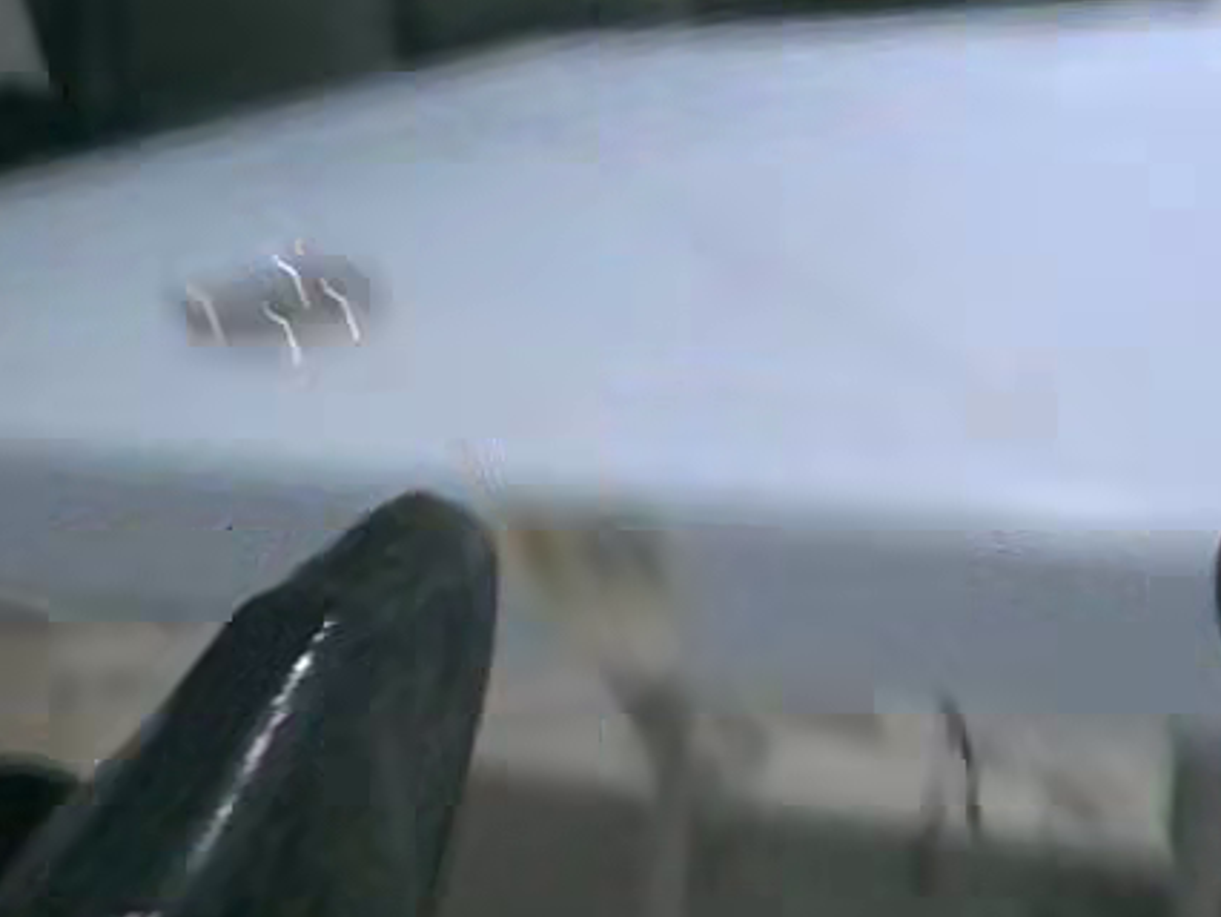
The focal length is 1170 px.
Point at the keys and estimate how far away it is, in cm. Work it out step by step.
Pixel: (279, 305)
Edge pixels: (190, 331), (370, 284)
Size in pixels = sqrt((370 - 190)^2 + (331 - 284)^2) = 186 px
Real size: about 4.6 cm
Distance = focal length * real size / size in pixels = 1170 * 4.6 / 186 = 28.9 cm
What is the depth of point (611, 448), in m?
0.212
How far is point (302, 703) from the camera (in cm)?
6.5
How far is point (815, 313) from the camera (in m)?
0.278
